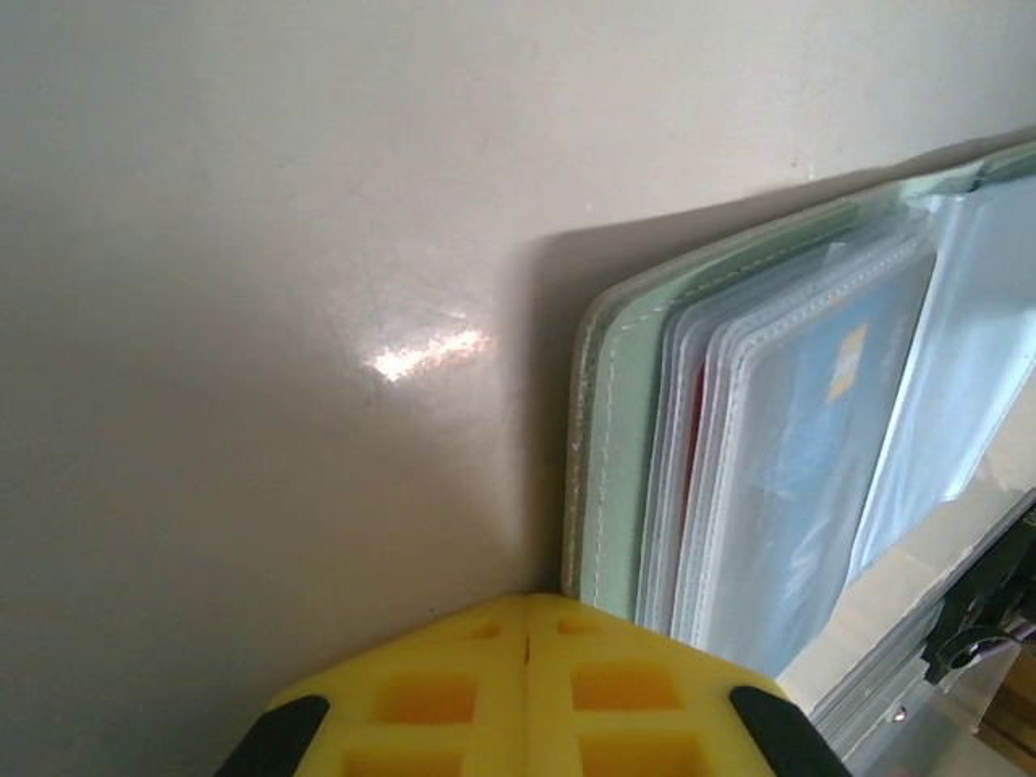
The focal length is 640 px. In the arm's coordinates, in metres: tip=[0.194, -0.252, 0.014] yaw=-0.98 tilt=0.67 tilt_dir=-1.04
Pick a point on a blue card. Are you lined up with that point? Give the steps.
Blue card: at (818, 439)
Where the gripper would land if lowered vertically: (529, 624)
Gap right in the image: about 0.046 m
Gap up in the image: about 0.021 m
Image right, in the arm's axes = (cos(yaw), sin(yaw)) = (cos(-0.98), sin(-0.98)) = (0.557, -0.830)
Image up, in the arm's axes = (-sin(yaw), cos(yaw)) = (0.830, 0.557)
Move = gap right * image right + gap up * image up = 0.046 * (0.557, -0.830) + 0.021 * (0.830, 0.557) = (0.043, -0.026) m
Goal = tip + move = (0.194, -0.252) + (0.043, -0.026) = (0.237, -0.278) m
Distance to move = sqrt(0.043^2 + (-0.026)^2) = 0.050 m
Lined up (within 0.02 m)? 0.050 >= 0.02, so no
